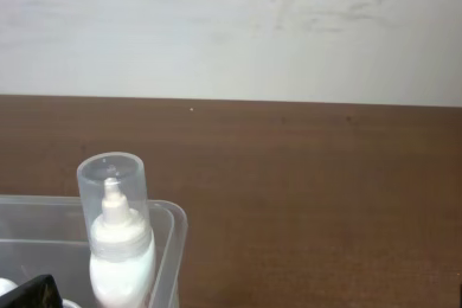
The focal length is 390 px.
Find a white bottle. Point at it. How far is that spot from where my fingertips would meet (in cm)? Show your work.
Where the fingertips would meet: at (244, 296), depth: about 9.5 cm
White bottle: at (123, 262), depth: about 18.5 cm
Ahead = object depth - fingertip depth = 18.5 - 9.5 = 9.0 cm
Right of the fingertips: about -5.8 cm
Down from the fingertips: about 1.7 cm
Straight-line distance = sqrt(ahead^2 + right^2 + down^2) = sqrt(9.0^2 + (-5.8)^2 + 1.7^2) = 10.8 cm
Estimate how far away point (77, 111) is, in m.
0.59
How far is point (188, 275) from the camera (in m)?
0.31
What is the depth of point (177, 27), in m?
0.58
